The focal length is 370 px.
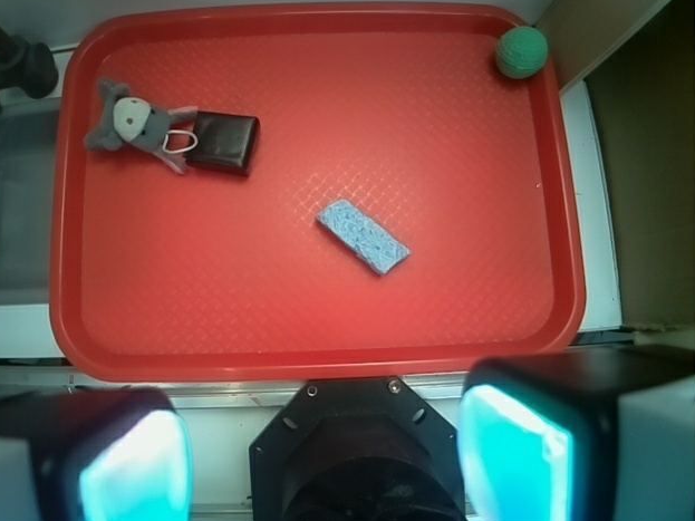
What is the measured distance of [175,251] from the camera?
0.910 ft

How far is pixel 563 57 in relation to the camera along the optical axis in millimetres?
293

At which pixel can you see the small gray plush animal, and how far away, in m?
(136, 128), 0.257 m

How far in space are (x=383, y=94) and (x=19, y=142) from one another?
0.323 m

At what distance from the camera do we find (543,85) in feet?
0.981

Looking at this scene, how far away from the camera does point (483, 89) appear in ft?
1.004

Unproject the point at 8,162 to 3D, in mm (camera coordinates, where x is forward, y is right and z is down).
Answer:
(288, -301, -88)

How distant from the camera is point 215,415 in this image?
0.883ft

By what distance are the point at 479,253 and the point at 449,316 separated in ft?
0.181

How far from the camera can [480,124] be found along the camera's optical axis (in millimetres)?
303

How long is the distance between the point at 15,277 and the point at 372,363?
302 mm

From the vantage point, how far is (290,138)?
0.954ft

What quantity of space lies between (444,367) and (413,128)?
18.8cm

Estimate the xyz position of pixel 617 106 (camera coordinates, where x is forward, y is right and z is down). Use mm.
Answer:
(289, 219, -125)

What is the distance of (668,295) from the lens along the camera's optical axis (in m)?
0.260
